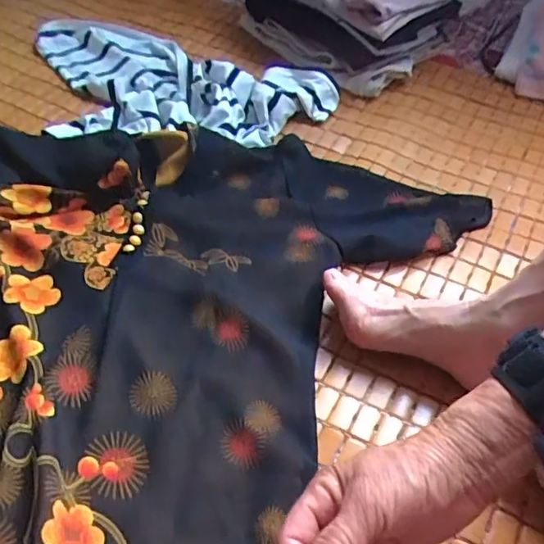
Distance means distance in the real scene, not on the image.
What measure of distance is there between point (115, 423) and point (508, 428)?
0.988 feet

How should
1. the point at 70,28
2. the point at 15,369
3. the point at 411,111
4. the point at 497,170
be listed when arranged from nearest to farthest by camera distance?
1. the point at 15,369
2. the point at 497,170
3. the point at 411,111
4. the point at 70,28

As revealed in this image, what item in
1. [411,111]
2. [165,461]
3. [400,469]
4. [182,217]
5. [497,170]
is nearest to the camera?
[400,469]

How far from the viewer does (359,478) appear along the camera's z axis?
0.306m

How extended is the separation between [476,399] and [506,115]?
606 mm

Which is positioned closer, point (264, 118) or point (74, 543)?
point (74, 543)

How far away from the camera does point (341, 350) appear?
52.0 centimetres

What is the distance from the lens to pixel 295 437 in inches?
17.32

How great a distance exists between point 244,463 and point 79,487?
127mm

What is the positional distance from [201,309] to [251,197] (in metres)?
0.166

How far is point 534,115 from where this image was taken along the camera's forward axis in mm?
793

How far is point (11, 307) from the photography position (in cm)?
53.7

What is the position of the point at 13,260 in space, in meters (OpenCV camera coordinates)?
(-0.263, -0.011, 0.576)

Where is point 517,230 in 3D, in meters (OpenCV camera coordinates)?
(0.278, -0.047, 0.642)

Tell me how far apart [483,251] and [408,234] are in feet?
0.289

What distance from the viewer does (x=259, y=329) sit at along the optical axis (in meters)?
0.513

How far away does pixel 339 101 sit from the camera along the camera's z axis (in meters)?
0.784

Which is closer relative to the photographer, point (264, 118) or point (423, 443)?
point (423, 443)

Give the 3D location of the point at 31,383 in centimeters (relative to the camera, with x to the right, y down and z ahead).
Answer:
(-20.1, 9.4, 47.4)

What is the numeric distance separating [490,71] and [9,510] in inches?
33.03

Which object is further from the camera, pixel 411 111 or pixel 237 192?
pixel 411 111

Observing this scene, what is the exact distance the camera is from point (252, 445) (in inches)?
17.33

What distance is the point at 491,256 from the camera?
613 millimetres
